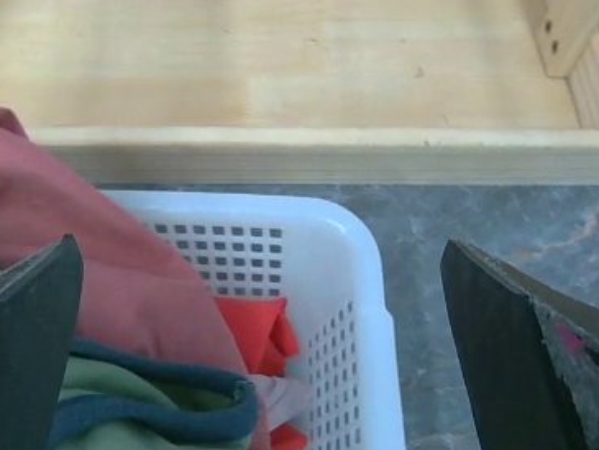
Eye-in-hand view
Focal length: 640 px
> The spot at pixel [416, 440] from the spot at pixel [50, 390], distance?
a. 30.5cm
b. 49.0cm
a
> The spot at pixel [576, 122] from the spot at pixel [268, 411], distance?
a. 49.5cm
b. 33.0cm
b
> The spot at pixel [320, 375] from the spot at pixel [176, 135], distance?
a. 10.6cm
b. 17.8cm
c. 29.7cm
b
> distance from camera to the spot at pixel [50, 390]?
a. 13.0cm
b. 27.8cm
a
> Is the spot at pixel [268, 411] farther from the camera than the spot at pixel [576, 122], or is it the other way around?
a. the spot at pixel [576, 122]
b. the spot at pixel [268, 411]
a
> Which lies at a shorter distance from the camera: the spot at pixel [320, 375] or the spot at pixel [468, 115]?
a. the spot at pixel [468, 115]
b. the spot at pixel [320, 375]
b
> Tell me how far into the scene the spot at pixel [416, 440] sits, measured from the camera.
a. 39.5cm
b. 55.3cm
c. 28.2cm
a
